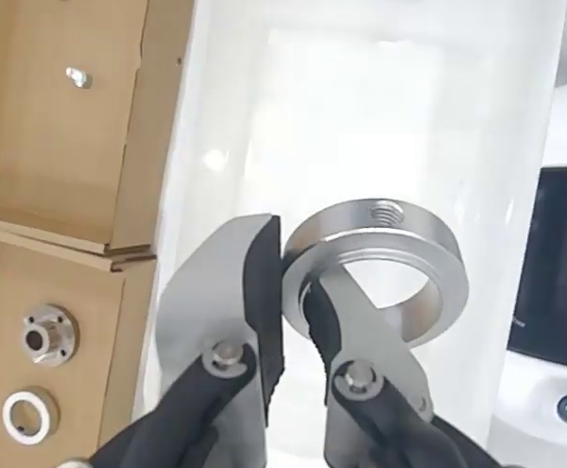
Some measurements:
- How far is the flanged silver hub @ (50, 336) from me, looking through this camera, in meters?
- Estimated at 0.385 meters.
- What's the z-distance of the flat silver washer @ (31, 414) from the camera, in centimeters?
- The depth is 41.1 centimeters.
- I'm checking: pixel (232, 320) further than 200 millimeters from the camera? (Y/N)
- N
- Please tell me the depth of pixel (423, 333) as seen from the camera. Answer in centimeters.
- 13.7 centimeters, roughly.
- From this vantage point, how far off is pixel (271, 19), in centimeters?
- The camera is 36.2 centimeters from pixel (271, 19).
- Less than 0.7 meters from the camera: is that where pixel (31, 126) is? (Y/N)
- Y
